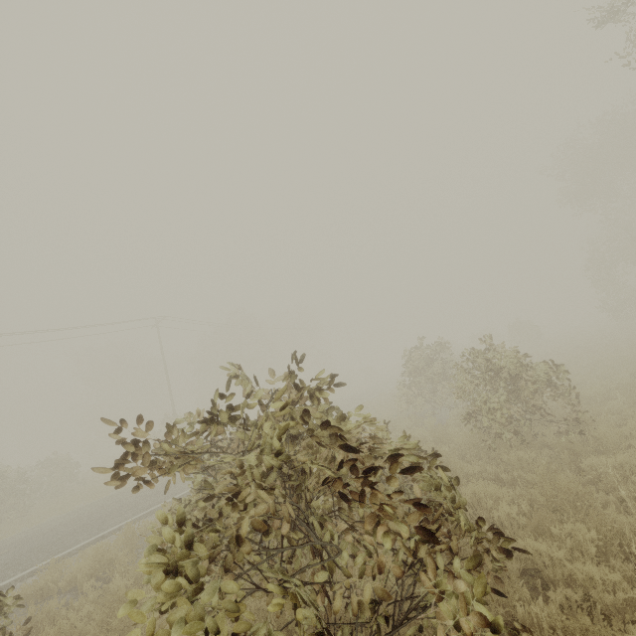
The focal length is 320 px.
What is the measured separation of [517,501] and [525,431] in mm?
3492

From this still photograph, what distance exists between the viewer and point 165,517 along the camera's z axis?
2594 millimetres

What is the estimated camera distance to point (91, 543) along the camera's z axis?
33.2 ft

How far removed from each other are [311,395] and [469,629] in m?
2.38

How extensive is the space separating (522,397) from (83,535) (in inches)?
577

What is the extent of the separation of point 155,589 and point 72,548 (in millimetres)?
11152

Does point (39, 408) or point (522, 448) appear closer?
point (522, 448)

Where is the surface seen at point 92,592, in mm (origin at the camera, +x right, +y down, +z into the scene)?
(-4642, 5667, 6559)

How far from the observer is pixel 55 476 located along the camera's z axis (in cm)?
2097

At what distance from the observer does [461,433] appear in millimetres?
10445

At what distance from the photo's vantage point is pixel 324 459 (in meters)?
3.49

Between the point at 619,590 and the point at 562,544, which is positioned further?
the point at 562,544

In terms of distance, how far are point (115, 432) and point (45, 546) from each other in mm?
12191

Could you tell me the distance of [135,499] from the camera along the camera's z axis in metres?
13.7

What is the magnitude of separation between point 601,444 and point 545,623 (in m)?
5.41

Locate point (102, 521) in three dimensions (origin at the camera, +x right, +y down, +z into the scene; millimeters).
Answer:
(-7965, 7524, 11773)

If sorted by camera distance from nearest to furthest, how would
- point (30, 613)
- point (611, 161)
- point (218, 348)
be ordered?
point (30, 613) < point (611, 161) < point (218, 348)

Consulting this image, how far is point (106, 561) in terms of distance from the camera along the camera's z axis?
314 inches

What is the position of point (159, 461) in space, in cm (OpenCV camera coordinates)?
(-164, 149, 329)

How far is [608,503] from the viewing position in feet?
17.4

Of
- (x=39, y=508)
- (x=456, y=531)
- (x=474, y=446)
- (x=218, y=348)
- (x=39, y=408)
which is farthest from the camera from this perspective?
(x=39, y=408)

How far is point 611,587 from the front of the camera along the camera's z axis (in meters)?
3.54

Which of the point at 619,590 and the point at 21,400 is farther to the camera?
the point at 21,400
